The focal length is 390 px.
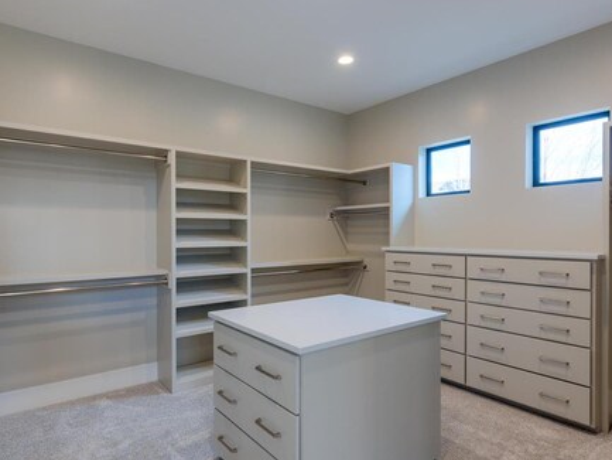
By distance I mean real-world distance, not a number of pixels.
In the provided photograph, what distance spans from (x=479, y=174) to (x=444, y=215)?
1.56 feet

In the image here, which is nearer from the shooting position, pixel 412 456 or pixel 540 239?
pixel 412 456

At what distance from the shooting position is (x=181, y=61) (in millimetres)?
3307

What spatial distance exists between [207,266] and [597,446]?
2.91 m

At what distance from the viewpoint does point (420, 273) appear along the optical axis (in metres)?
3.37

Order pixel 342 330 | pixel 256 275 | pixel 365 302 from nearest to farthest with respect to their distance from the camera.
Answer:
1. pixel 342 330
2. pixel 365 302
3. pixel 256 275

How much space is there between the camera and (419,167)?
4.04 m

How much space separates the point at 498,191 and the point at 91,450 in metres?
3.53

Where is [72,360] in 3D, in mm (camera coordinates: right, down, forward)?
(-1790, 998, 2812)

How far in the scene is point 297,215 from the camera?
14.0 feet

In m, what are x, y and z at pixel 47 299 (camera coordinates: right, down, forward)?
(-1.91, 0.51, 2.72)

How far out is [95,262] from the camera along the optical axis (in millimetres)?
2947

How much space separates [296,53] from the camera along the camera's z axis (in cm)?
325

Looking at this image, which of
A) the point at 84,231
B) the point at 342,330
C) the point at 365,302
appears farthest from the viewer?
the point at 84,231

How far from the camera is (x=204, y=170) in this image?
3.54 m

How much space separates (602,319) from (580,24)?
6.59ft

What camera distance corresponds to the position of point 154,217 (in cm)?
325

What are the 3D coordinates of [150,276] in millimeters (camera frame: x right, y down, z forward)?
(-1268, 385, 3073)

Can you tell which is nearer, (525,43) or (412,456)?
(412,456)

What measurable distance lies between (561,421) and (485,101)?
8.34 ft

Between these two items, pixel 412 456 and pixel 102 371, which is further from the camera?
pixel 102 371

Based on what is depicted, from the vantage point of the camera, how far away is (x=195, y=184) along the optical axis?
3.11 meters

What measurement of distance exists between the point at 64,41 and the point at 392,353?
313cm
